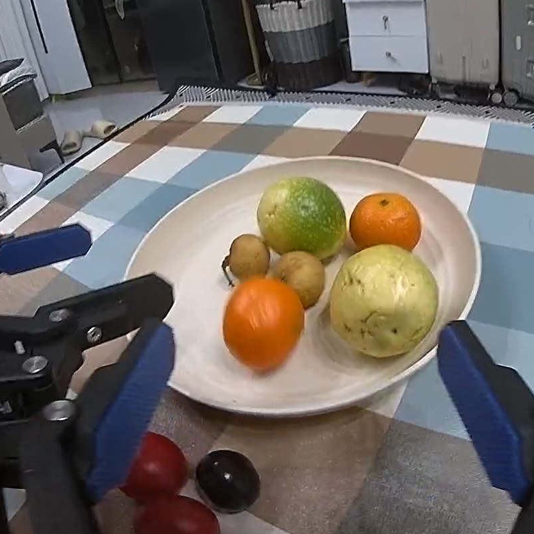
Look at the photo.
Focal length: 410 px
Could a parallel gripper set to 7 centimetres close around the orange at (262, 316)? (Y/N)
Y.

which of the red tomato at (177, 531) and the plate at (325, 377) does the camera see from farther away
The plate.

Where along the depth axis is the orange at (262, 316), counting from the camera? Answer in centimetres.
17.0 centimetres.

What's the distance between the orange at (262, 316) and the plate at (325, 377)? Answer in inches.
1.7 inches.

